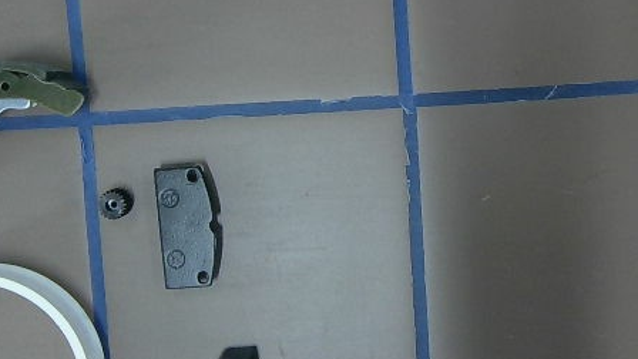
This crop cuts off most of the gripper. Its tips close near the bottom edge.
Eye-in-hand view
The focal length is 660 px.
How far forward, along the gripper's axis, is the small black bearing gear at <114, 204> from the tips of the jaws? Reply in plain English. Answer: The small black bearing gear at <114, 204> is 0.321 m ahead.
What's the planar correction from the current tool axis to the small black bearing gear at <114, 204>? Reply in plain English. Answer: Aligning the claw with the small black bearing gear at <114, 204> in the tool frame takes 0.229 m left and 0.041 m down.
